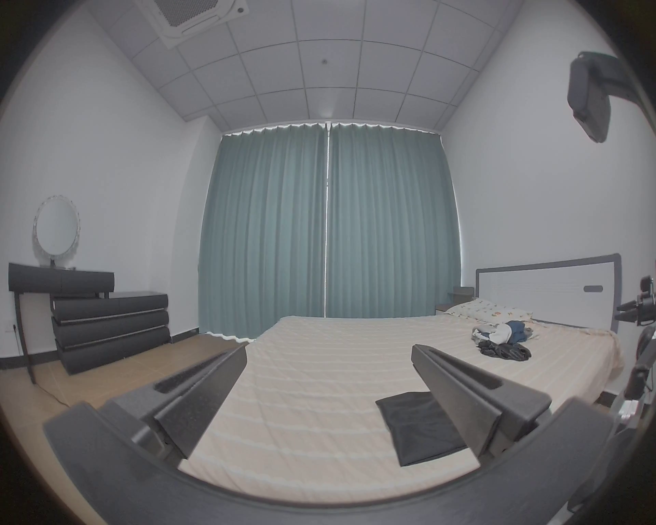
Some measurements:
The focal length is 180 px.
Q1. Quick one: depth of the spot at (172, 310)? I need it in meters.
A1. About 1.538 m.

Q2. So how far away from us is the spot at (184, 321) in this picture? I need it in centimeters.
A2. Estimated at 169.8 cm.

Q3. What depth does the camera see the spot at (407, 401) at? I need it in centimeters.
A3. 40.2 cm or so.

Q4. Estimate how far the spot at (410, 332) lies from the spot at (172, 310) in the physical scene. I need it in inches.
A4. Just about 91.6 in.

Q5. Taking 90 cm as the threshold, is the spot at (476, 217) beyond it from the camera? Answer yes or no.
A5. Yes.

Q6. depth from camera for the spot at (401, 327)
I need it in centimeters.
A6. 124.7 cm from the camera.

